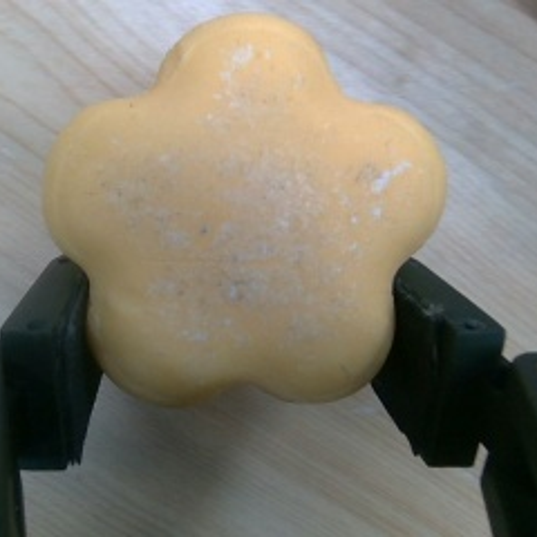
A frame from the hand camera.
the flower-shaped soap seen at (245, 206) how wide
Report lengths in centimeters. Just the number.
6.0
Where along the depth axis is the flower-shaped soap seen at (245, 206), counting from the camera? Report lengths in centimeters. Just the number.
7.1
